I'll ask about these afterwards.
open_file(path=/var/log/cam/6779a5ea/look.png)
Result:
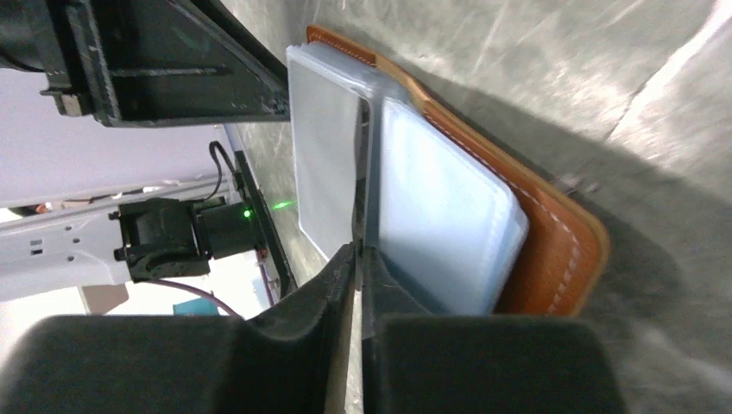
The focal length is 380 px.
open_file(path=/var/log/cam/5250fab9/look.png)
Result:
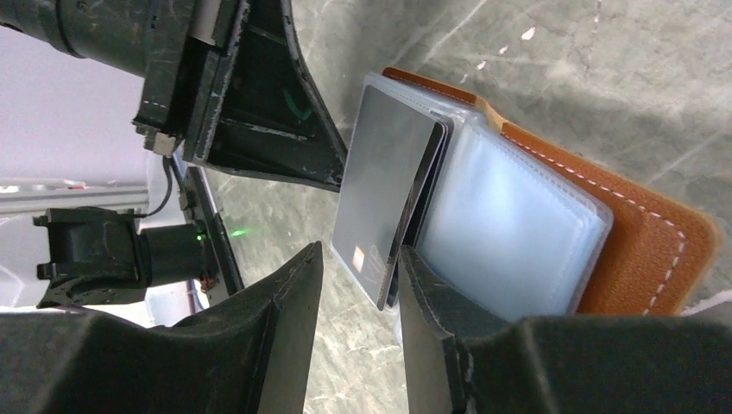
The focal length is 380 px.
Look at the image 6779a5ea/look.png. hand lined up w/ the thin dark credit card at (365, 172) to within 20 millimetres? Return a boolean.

False

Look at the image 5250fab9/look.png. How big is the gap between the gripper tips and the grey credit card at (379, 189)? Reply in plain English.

Measured from the fingertips, the grey credit card at (379, 189) is 28 millimetres away.

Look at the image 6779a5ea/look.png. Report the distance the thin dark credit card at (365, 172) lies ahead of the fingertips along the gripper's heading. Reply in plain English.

Measured along the approach axis, the fingertips are short of the thin dark credit card at (365, 172) by 8 millimetres.

